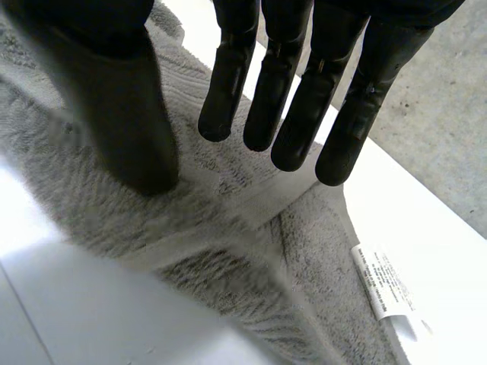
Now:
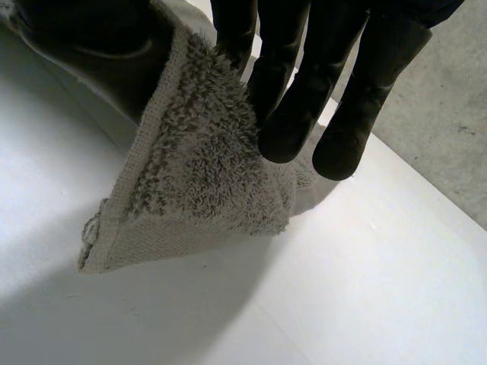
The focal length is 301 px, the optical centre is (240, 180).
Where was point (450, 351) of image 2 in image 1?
out of view
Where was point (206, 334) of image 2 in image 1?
out of view
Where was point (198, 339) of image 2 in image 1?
out of view
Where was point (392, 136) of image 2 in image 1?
[440, 183]
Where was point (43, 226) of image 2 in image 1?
out of view
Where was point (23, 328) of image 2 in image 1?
out of view
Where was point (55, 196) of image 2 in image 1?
out of view
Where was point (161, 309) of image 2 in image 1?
out of view
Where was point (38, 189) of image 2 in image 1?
out of view
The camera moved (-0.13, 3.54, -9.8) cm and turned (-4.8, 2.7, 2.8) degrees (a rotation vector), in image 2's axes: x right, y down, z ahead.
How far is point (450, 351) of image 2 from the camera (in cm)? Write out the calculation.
Same point in image 1: out of view, so can't triangulate
Estimated depth: about 22.3 cm
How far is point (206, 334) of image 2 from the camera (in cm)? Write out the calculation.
Same point in image 1: out of view, so can't triangulate
Estimated depth: about 13.2 cm
